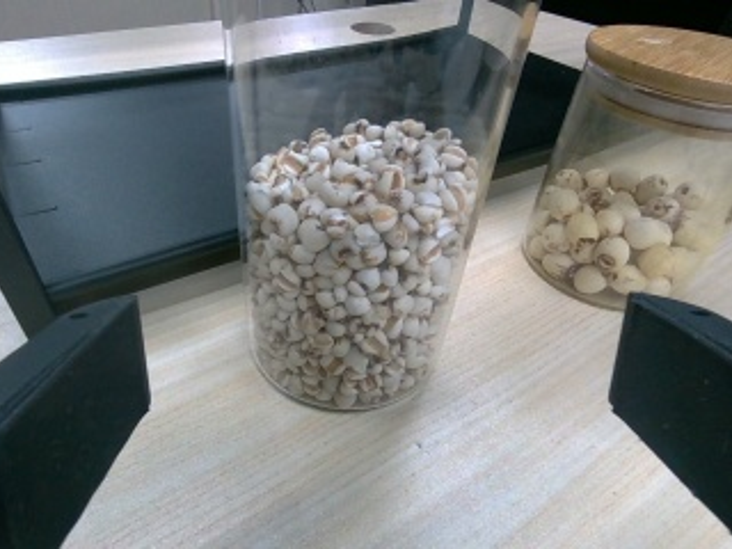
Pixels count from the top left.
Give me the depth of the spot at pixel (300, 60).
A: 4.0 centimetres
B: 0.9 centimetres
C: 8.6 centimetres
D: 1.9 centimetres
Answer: C
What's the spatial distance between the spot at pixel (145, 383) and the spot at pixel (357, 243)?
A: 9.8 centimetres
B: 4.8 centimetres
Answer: B
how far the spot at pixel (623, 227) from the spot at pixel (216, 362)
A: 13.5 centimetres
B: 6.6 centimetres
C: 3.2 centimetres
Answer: A
